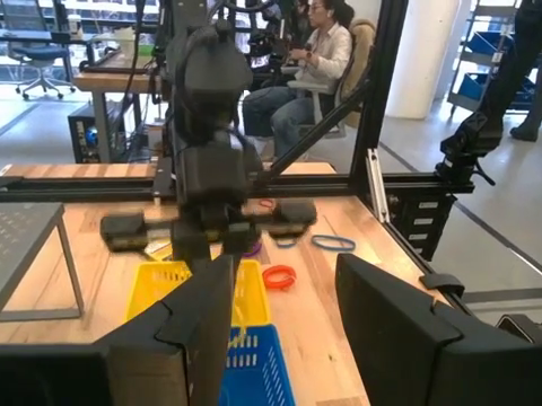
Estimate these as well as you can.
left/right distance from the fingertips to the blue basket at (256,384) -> left by 1 cm
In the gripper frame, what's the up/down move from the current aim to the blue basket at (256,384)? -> down by 25 cm
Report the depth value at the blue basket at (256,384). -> about 38 cm
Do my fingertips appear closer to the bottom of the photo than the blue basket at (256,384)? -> no
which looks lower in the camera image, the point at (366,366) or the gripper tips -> the point at (366,366)
